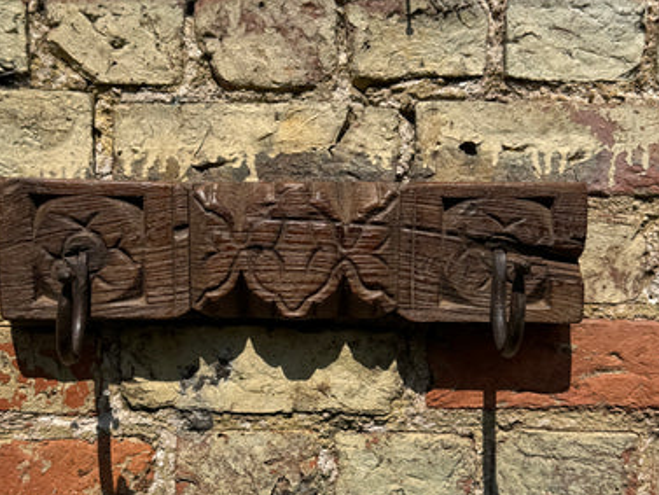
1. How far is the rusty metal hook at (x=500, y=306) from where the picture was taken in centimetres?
90.3 centimetres
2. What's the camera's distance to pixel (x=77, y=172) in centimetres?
96.0 centimetres
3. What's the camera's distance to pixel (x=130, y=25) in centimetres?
95.7 centimetres
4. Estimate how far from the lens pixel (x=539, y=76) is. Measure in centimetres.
96.0 centimetres
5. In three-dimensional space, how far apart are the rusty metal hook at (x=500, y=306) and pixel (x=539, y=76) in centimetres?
18.8 centimetres
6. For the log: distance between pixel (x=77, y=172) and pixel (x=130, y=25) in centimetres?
11.8 centimetres
